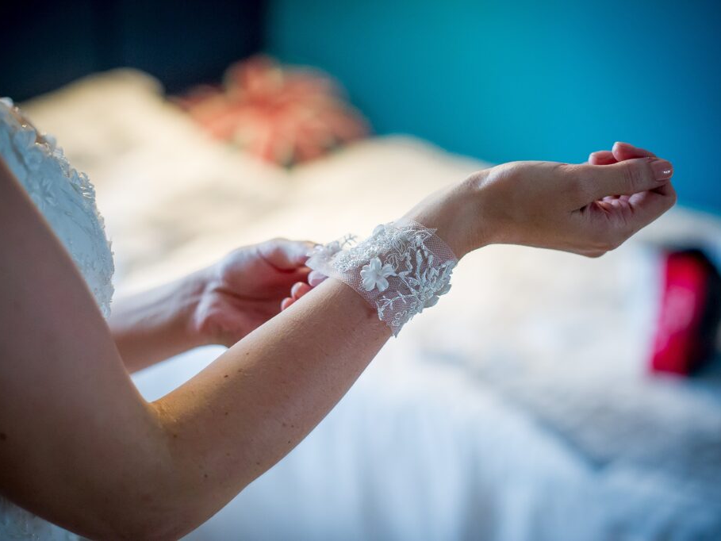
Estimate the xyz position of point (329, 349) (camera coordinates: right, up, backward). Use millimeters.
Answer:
(-26, -66, -620)

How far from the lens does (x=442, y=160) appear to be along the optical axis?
236cm

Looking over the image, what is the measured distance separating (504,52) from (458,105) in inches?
9.6

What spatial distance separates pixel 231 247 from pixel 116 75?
993 mm

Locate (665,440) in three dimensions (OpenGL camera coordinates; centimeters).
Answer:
(50, -28, -120)

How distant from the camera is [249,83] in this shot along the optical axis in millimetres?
2648

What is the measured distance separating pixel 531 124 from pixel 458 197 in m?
1.69

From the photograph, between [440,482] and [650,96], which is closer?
[440,482]

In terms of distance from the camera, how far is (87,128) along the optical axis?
2.17 meters

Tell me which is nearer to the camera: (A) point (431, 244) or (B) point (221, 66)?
(A) point (431, 244)

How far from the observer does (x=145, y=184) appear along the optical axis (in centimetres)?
203

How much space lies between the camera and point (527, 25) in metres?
2.28

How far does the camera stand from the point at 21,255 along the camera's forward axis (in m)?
0.49

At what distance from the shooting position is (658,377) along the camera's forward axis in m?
1.35

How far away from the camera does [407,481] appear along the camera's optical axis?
1296mm

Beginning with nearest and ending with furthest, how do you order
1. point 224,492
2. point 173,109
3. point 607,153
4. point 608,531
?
point 224,492
point 607,153
point 608,531
point 173,109

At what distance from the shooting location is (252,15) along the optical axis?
9.63 ft

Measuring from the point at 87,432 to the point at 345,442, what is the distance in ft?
2.88

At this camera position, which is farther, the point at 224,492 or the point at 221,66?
the point at 221,66

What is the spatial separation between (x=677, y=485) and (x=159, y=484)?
87 centimetres

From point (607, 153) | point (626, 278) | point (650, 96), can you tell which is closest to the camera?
point (607, 153)

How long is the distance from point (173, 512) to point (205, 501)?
0.08 ft

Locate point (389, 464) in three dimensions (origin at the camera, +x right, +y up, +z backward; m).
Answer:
(0.05, -0.35, -1.31)
